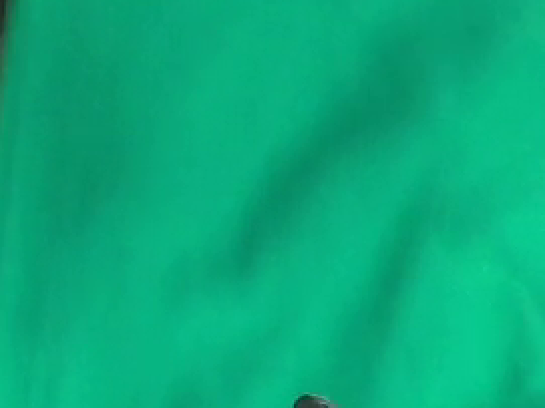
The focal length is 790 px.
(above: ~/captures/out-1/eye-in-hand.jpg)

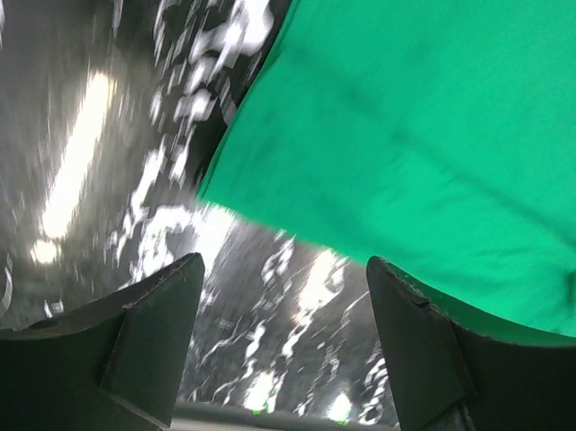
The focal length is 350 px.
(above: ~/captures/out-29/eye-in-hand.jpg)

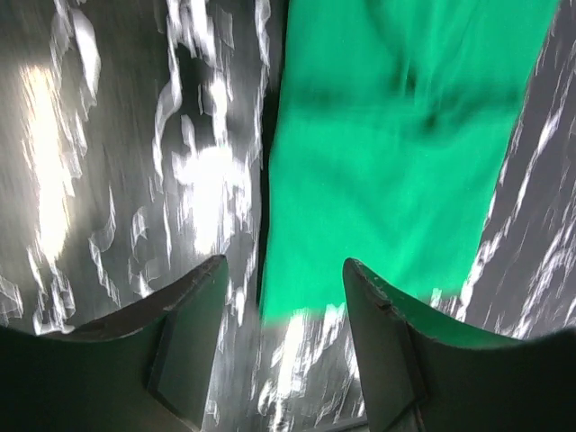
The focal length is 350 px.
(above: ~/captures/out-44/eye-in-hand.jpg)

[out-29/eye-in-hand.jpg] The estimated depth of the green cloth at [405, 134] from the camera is 11 inches.
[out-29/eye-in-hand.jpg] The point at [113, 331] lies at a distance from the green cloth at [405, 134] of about 10 inches.
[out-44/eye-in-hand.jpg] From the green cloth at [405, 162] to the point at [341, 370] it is 10 inches.
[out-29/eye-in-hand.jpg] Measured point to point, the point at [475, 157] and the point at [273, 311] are 8 inches apart.
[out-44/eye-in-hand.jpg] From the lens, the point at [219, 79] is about 8 inches away.
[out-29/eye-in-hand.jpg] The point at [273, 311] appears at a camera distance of 11 inches.
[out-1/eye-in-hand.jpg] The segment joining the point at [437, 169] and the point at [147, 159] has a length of 4 inches.
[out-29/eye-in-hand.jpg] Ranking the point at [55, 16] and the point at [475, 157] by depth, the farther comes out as the point at [475, 157].
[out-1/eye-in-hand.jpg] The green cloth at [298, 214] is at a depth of 10 inches.
